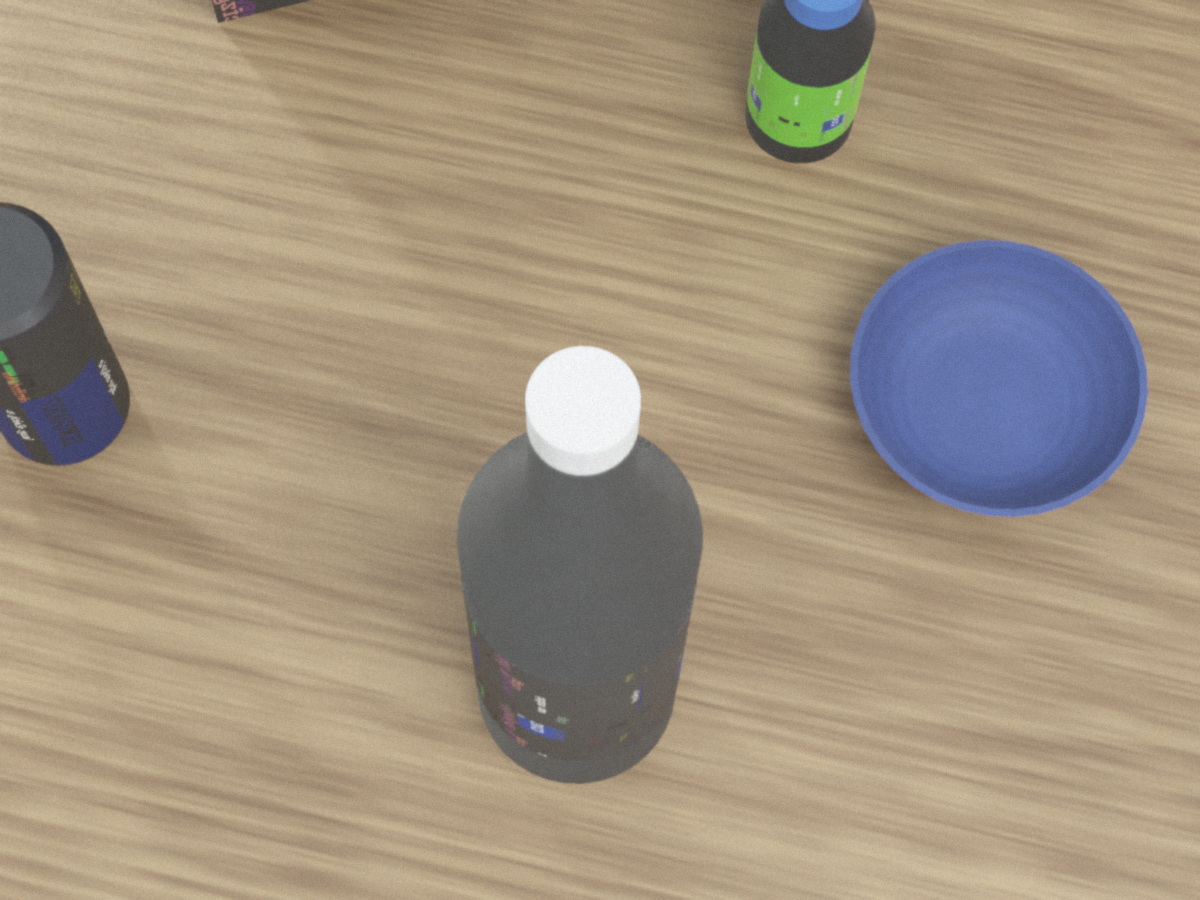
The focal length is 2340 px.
Operator: What's the as-the-crow-flies distance from the bowl at (998,378) to the bottle at (579,576) in m?
Robot: 0.312 metres
Operator: what is distance of the bottle at (579,576) to the camera
[m]
Robot: 0.682 metres
Operator: Work out which of pixel (641,473) and the bowl at (998,378) is closer to the camera.
Robot: pixel (641,473)
Operator: What is the distance between the camera and pixel (476,715) in m?
Robot: 0.891 metres
Operator: Estimate how far from the lens pixel (772,79) is. [m]
Robot: 0.921 metres
